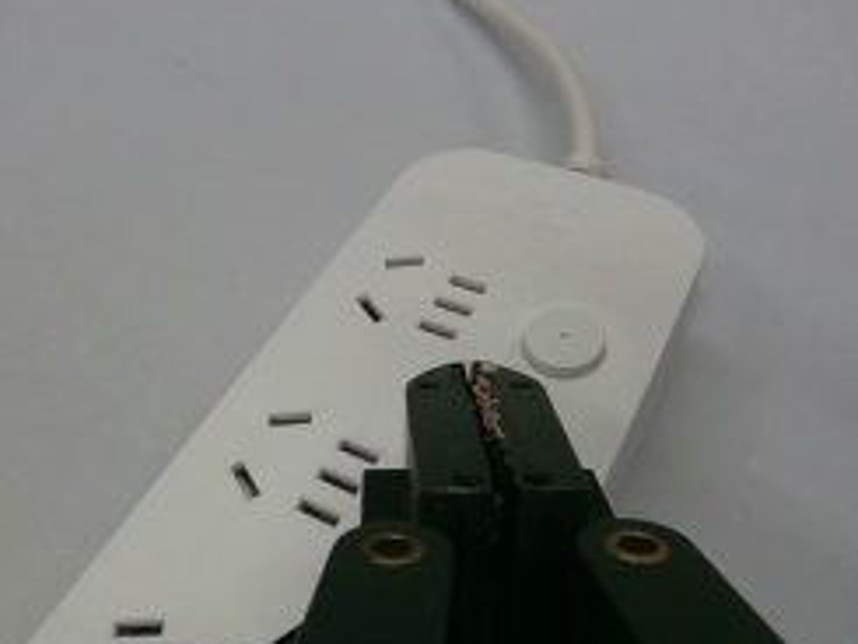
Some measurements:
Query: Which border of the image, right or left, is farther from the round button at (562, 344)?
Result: left
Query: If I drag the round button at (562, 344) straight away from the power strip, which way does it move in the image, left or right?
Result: right
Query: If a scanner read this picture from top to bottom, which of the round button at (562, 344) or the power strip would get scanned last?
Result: the power strip
